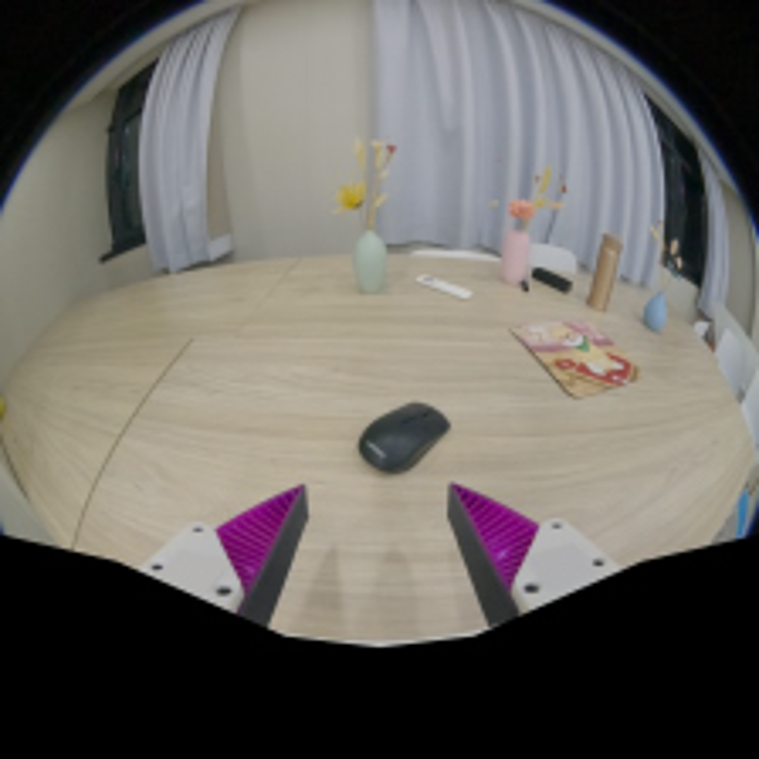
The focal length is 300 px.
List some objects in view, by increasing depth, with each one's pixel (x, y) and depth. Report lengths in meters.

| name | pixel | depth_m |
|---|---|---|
| black computer mouse | [394, 442] | 0.284 |
| colorful mouse pad | [581, 360] | 0.437 |
| yellow flower | [350, 198] | 0.490 |
| brown cylindrical bottle | [608, 262] | 0.533 |
| orange flower | [523, 208] | 0.538 |
| light green vase | [371, 252] | 0.553 |
| pink vase | [516, 242] | 0.621 |
| black remote control | [543, 276] | 0.724 |
| white chair | [540, 255] | 1.125 |

